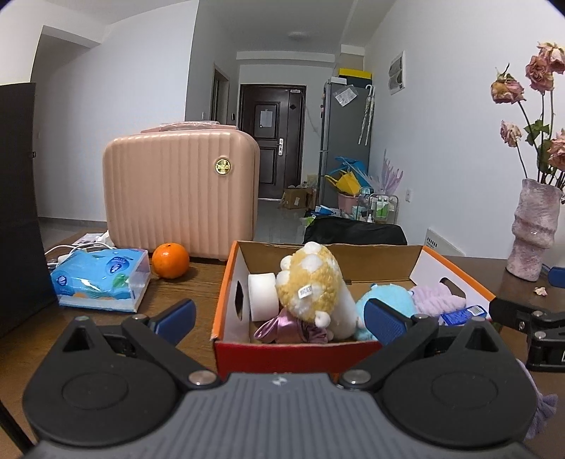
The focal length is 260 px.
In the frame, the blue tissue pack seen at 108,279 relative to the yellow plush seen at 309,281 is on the left.
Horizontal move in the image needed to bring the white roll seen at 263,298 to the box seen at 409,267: right.
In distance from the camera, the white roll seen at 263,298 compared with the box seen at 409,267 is closer.
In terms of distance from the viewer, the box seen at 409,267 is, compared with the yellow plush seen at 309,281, farther.
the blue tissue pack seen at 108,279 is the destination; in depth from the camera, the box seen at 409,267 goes closer
